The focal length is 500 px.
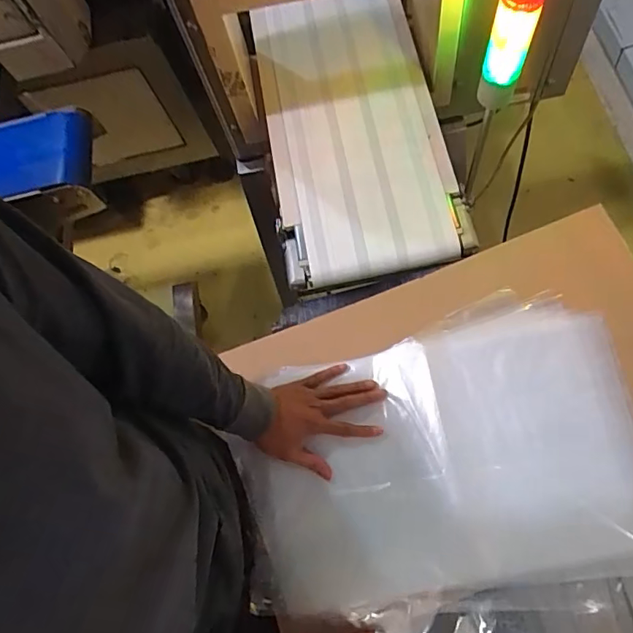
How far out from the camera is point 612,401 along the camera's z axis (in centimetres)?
57.3

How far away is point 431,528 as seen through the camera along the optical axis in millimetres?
581

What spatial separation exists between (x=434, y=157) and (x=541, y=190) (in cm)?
99.4

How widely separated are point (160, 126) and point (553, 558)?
140.8 cm

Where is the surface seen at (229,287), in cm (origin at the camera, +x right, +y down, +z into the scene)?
(-26.0, -8.8, 157.7)

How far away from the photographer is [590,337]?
606mm

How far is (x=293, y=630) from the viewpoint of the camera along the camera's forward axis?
22.38 inches

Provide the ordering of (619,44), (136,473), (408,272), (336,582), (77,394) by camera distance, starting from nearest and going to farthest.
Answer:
(77,394) → (136,473) → (336,582) → (408,272) → (619,44)

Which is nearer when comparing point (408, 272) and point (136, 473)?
point (136, 473)

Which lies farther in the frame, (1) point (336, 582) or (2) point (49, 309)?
(1) point (336, 582)

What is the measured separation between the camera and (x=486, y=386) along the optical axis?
624 mm

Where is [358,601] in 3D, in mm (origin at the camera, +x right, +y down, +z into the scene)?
(51, 341, 572)

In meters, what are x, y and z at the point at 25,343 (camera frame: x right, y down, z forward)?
(-0.160, 0.016, 0.296)

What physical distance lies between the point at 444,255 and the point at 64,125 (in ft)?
2.009

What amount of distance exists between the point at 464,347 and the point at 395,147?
1.177ft

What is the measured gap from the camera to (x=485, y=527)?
1.857 feet

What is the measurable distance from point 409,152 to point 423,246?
0.168 meters

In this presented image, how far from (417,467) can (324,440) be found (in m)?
0.123

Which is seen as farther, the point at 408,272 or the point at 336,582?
the point at 408,272

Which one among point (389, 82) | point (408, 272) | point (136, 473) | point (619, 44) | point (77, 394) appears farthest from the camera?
point (619, 44)

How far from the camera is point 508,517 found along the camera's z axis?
562 mm

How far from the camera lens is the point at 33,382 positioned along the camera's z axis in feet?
0.950

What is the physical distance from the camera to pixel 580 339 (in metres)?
0.611
